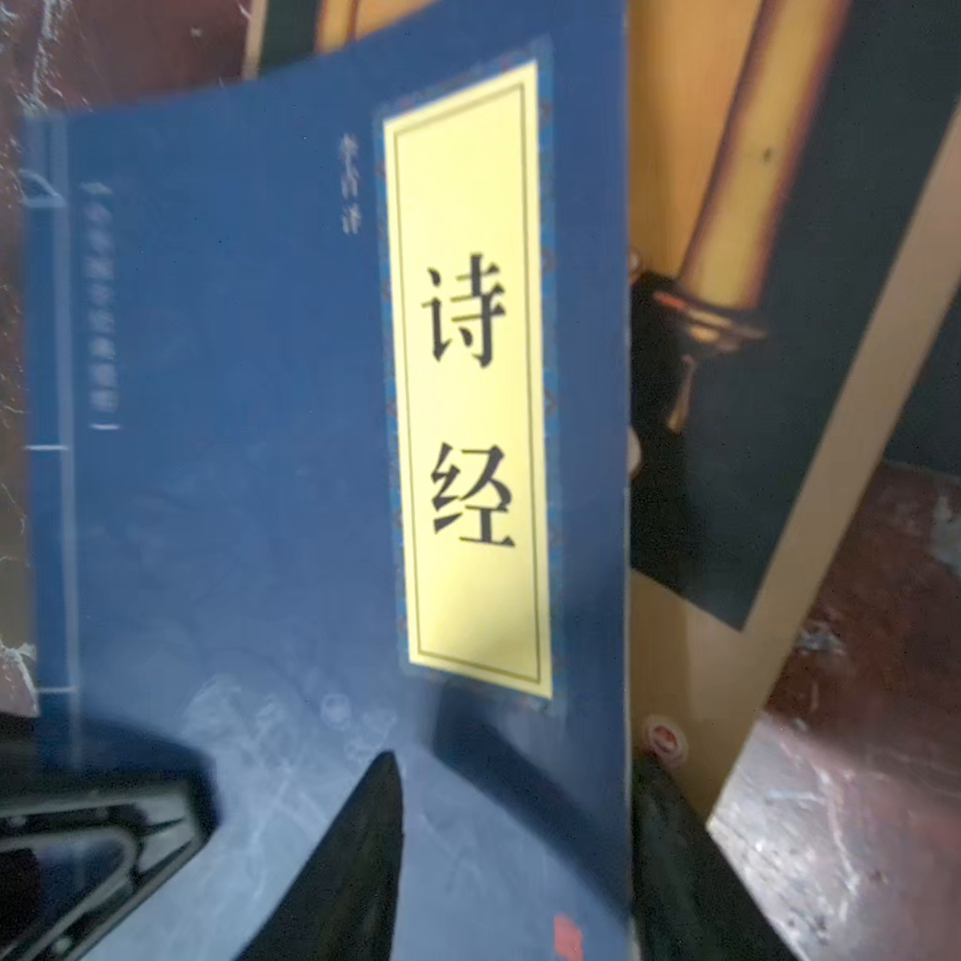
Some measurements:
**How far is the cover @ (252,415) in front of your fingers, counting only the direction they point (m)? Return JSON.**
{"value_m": 0.049}

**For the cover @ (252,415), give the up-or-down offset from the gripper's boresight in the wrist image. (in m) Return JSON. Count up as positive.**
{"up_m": 0.045}

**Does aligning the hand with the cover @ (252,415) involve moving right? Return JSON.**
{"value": false}

